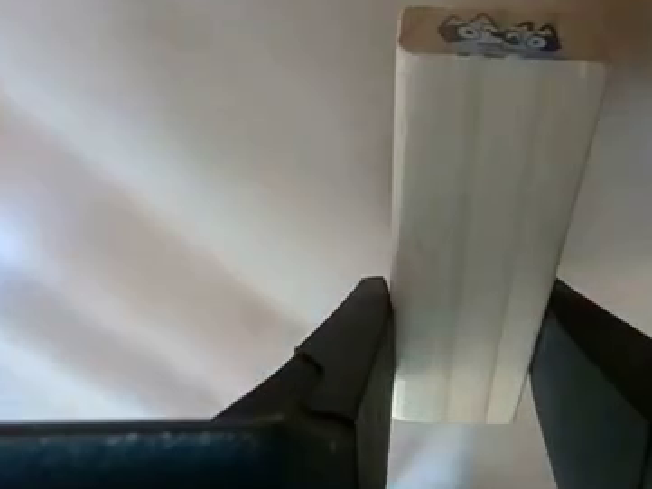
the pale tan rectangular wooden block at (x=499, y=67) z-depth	65 mm
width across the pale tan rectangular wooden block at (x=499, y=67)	23 mm
